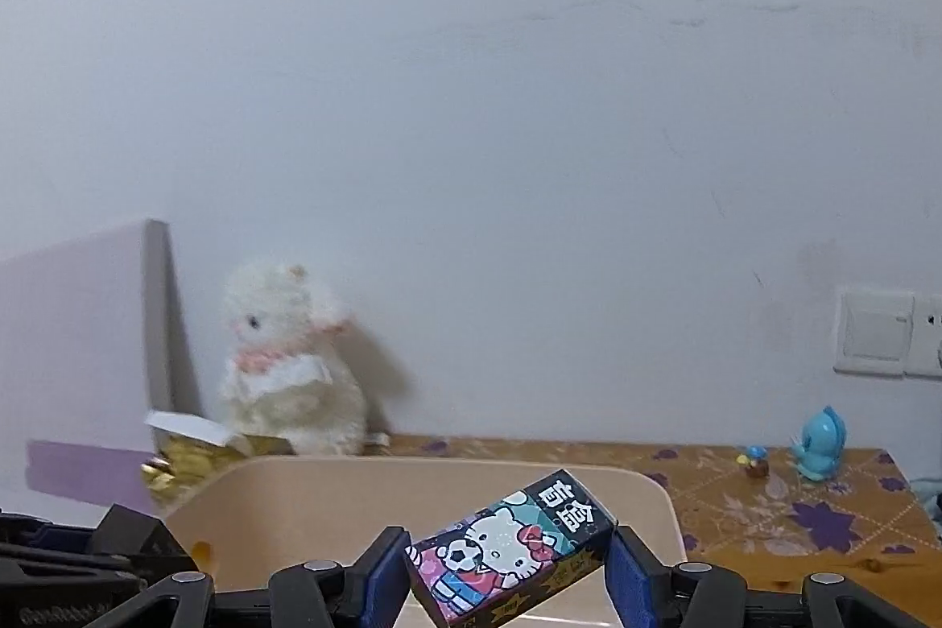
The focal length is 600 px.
The picture puts the small blue figurine at (820,446) at a depth of 0.52 metres.
The span of the cartoon-printed box along its longest direction is 0.05 metres.
The actual distance between the cartoon-printed box at (497,562) and the beige plastic bin at (270,514) is close to 0.32 metres.
The z-distance from the camera to the cartoon-printed box is 0.13 metres.
